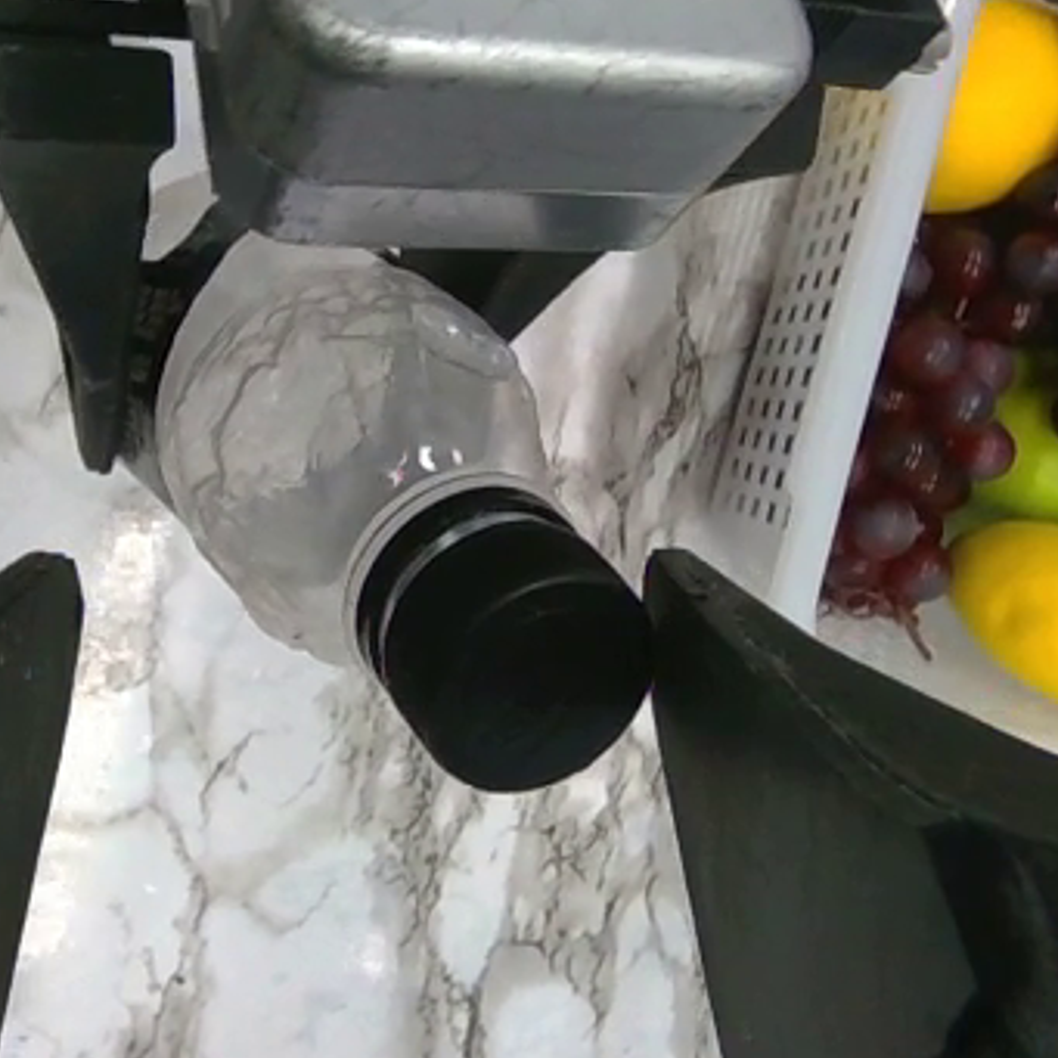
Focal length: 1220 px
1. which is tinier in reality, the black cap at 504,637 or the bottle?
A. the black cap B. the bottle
A
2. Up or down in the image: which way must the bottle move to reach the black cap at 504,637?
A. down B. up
A
